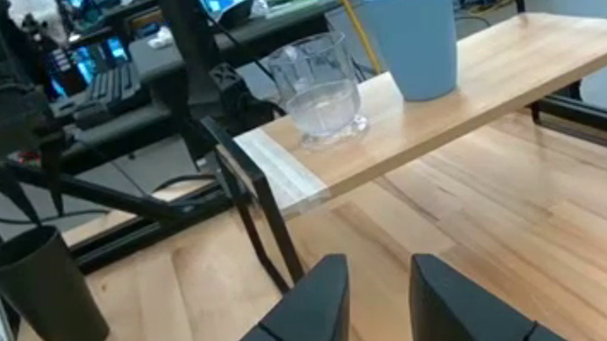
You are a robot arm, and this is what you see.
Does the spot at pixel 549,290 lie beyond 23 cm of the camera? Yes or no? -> Yes.
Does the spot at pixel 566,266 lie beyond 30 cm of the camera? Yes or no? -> Yes.
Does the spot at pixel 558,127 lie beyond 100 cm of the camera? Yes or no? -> No.
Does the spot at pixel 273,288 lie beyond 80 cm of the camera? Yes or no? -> No.
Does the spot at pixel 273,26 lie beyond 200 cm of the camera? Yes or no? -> No.
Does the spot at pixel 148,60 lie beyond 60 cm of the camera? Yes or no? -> Yes.
